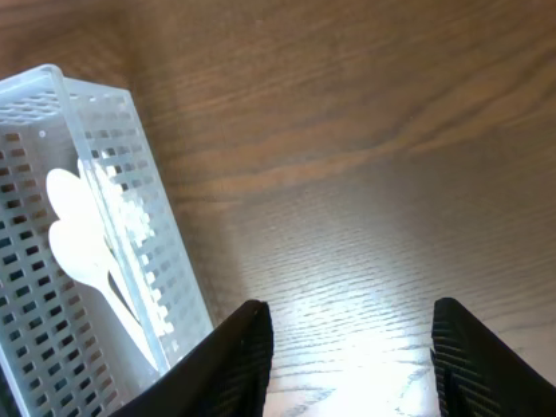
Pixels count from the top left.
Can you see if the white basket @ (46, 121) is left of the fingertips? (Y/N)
Y
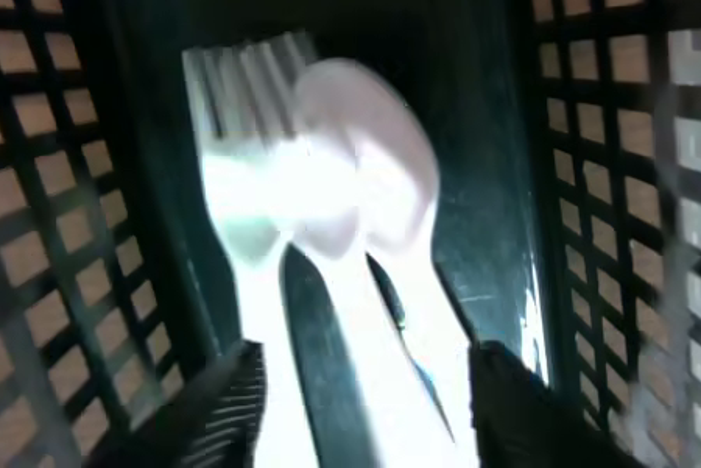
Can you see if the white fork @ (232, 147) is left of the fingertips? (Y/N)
Y
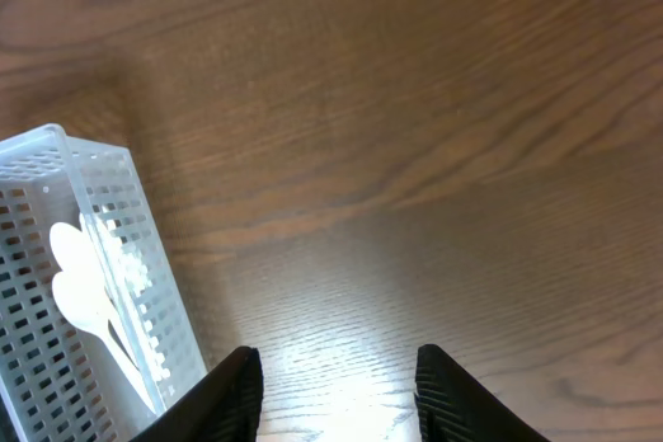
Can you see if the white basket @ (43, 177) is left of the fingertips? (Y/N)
Y
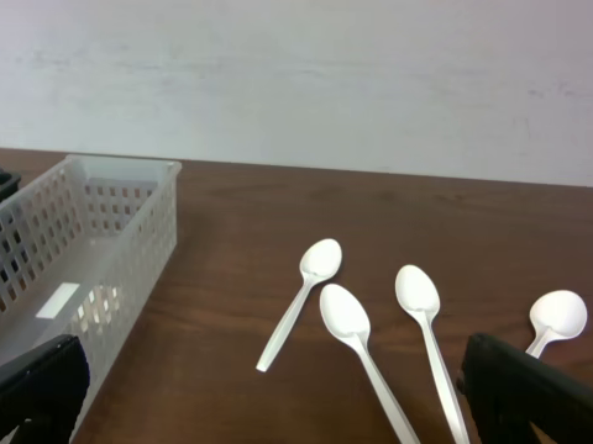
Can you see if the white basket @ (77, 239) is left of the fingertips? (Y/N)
Y
